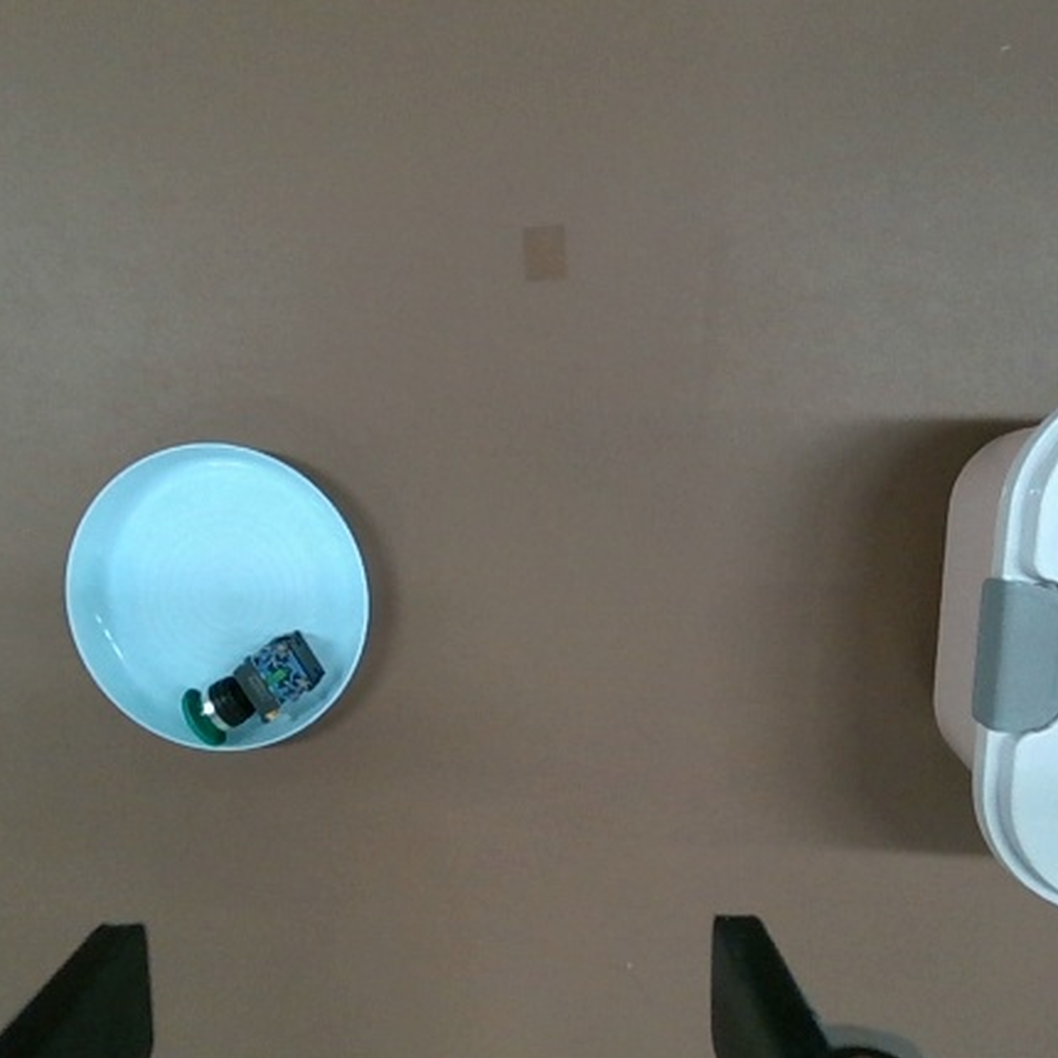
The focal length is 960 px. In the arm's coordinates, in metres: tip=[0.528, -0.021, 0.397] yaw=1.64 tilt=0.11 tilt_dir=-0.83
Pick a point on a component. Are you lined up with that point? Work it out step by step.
Component: at (259, 682)
Going straight down, the gripper lands at: (542, 570)
Gap right in the image ≈ -0.165 m
Gap up in the image ≈ -0.060 m
Image right, in the arm's axes = (cos(yaw), sin(yaw)) = (cos(1.64), sin(1.64)) = (-0.069, 0.998)
Image up, in the arm's axes = (-sin(yaw), cos(yaw)) = (-0.998, -0.069)
Move = gap right · image right + gap up · image up = -0.165 · (-0.069, 0.998) + (-0.060) · (-0.998, -0.069) = (0.071, -0.161) m
New position = tip + move = (0.528, -0.021) + (0.071, -0.161) = (0.599, -0.182) m
Distance to move = √(0.071² + (-0.161)²) = 0.176 m
Lined up (within 0.02 m)? 0.176 ≥ 0.02, so no
